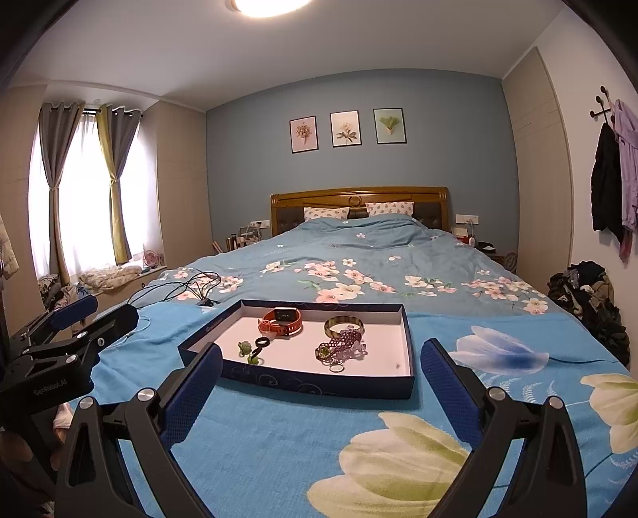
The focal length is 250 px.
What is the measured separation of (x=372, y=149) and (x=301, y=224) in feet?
3.428

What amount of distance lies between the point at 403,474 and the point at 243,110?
10.686ft

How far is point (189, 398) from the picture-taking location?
7.4cm

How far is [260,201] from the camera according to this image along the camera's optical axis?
2638 millimetres

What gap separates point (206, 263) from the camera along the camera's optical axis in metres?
1.334

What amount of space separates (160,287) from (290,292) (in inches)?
27.28

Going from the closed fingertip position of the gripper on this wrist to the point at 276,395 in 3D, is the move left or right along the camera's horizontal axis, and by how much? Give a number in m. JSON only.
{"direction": "left", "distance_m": 0.050}

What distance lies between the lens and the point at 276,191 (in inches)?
100.76

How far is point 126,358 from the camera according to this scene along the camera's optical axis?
0.292 meters

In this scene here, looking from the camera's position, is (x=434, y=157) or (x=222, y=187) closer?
(x=434, y=157)

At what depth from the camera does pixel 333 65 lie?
1821mm

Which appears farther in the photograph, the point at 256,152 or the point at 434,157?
the point at 256,152

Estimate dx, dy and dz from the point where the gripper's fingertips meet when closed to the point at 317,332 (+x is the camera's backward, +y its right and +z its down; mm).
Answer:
(-251, -5, 53)

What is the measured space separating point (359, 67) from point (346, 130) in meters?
0.780

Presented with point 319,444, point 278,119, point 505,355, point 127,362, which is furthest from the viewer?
point 278,119

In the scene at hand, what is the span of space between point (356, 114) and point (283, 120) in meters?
0.801

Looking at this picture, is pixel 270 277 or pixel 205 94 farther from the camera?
pixel 205 94

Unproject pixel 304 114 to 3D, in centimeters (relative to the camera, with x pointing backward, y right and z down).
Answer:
(-221.6, -17.5, -173.7)

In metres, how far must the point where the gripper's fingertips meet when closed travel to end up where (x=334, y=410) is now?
0.136

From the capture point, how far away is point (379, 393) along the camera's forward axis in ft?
0.743

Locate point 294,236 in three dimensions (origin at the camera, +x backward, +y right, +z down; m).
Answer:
(-1.933, -0.203, -0.314)

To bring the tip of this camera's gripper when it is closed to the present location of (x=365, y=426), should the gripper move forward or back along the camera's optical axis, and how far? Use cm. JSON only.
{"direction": "forward", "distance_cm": 6.7}

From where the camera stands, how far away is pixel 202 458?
154mm

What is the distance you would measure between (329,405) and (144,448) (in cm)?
21.7

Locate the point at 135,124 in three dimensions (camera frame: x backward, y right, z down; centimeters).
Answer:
(-174.3, -206.3, -169.7)

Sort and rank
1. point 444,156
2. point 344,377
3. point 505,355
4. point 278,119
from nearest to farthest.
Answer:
1. point 344,377
2. point 505,355
3. point 444,156
4. point 278,119

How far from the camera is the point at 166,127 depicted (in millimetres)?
1948
